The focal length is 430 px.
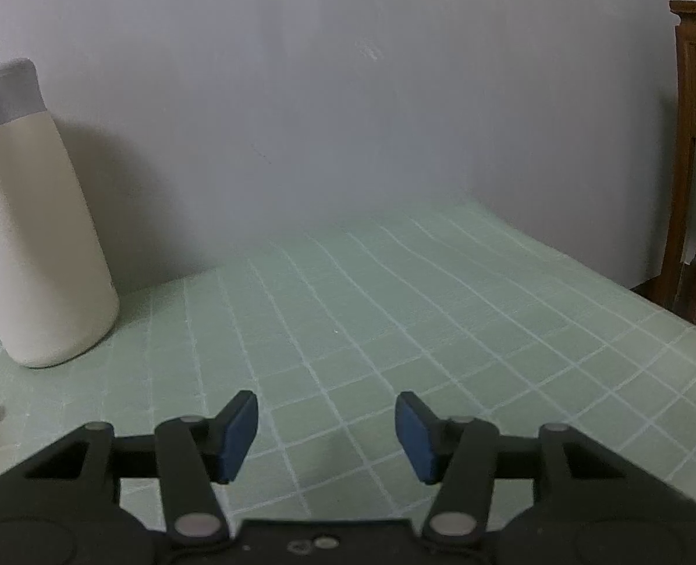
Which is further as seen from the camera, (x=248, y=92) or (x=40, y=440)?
(x=248, y=92)

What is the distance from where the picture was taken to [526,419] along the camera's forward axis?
0.722ft

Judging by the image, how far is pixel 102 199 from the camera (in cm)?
40.1

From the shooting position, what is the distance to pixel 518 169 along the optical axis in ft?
1.890

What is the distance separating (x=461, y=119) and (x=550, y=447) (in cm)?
51.2

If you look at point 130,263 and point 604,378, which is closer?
point 604,378

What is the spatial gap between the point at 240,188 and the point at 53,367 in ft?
0.877

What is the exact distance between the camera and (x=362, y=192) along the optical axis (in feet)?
1.663

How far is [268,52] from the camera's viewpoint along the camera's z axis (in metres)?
0.409

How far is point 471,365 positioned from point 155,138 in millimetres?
369

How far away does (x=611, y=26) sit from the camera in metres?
0.548

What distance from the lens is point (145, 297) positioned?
0.417 meters

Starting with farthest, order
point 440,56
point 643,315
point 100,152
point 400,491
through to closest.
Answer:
point 440,56, point 100,152, point 643,315, point 400,491

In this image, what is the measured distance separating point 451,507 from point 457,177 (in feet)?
1.737

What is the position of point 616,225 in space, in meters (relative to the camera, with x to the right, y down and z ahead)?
(0.514, -0.112, 0.710)

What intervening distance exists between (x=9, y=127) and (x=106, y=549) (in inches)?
13.51

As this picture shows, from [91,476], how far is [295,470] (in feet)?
0.535

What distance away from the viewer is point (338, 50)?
1.423 ft

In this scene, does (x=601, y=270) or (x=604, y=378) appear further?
(x=601, y=270)

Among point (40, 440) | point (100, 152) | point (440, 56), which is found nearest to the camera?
point (40, 440)

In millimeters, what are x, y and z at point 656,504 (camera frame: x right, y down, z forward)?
(52, 36, 52)

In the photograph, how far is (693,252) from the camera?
25.08 inches

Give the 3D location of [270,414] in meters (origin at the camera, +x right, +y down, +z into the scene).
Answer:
(-0.046, 0.080, 0.252)
